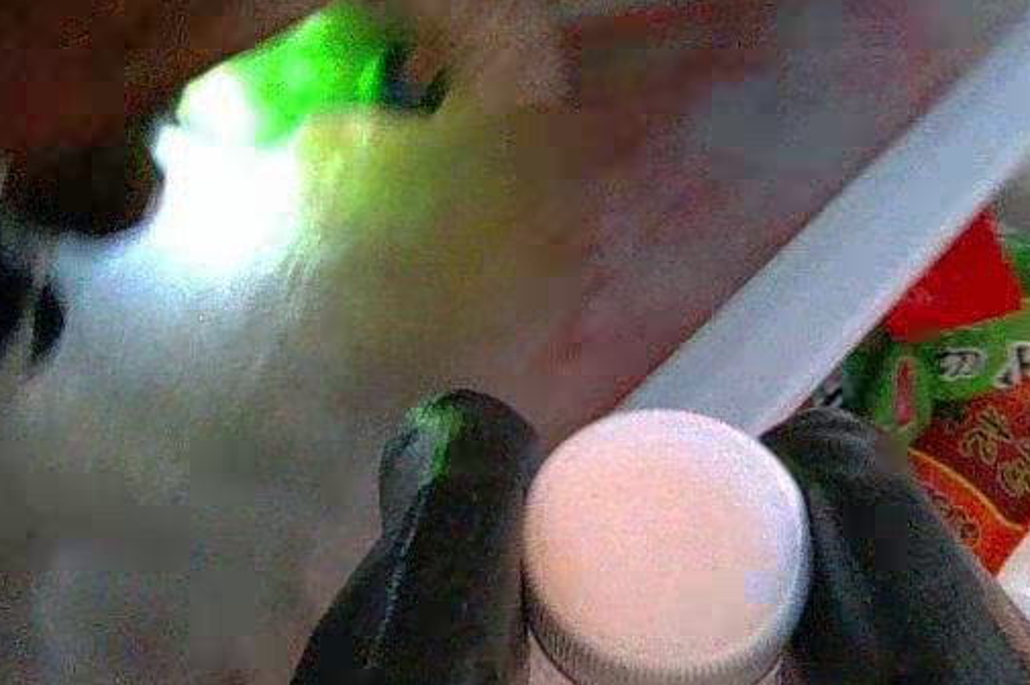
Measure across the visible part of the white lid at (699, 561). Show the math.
Real size ≈ 2.6 cm
Endpoints: (525, 561), (806, 561)
Size in the image = 806 − 525 = 281 px
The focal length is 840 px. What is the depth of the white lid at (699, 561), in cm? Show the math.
Distance = focal length × real size / size in the image = 840 × 2.6 / 281 = 7.8 cm
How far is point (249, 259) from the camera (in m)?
0.312
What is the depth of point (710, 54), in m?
0.339
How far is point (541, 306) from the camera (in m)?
0.255
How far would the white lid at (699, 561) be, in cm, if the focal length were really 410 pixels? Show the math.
Distance = focal length × real size / size in the image = 410 × 2.6 / 281 = 3.8 cm
